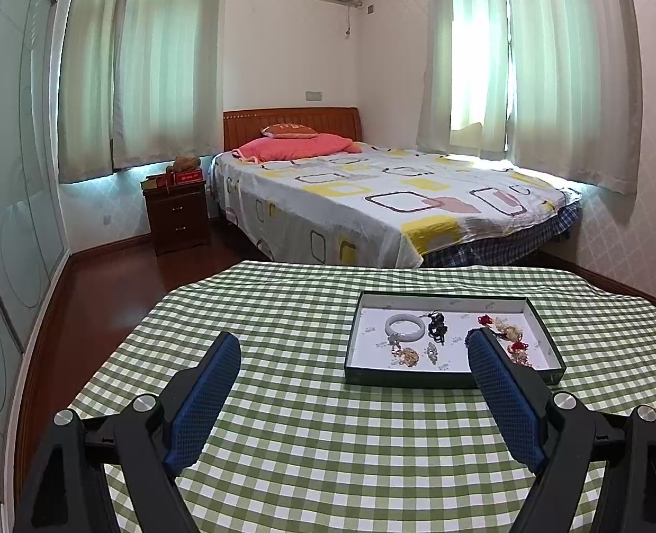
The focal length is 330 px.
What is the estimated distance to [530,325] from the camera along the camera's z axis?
50.9 centimetres

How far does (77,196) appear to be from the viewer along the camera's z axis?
1.909 meters

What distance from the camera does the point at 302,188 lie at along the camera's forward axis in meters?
1.256

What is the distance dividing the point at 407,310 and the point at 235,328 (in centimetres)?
31.8

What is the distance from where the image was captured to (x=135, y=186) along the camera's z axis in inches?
84.79

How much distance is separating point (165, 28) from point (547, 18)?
2640 millimetres

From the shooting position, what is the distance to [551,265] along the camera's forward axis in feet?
5.685

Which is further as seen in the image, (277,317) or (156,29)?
(156,29)

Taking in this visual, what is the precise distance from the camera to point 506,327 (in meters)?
0.495

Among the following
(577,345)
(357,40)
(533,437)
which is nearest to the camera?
(533,437)

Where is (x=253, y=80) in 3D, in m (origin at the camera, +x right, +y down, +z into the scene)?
(-0.660, -1.560, 2.385)

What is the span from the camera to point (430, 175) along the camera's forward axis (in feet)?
5.101

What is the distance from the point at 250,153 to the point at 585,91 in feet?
7.297

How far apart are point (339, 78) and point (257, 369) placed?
3036 millimetres

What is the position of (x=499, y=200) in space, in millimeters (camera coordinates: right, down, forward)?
(714, -271, 1204)

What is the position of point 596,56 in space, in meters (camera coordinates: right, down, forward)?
(1.444, -1.137, 1.019)

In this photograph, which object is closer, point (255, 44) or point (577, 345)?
point (577, 345)

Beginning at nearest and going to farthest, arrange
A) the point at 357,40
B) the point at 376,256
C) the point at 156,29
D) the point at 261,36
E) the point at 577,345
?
the point at 577,345 < the point at 376,256 < the point at 156,29 < the point at 261,36 < the point at 357,40

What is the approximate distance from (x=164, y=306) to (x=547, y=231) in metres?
1.583

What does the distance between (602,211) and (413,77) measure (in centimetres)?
179.0

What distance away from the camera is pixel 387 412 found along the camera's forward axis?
0.389 m

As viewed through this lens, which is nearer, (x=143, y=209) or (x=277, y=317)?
(x=277, y=317)

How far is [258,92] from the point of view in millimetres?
2446
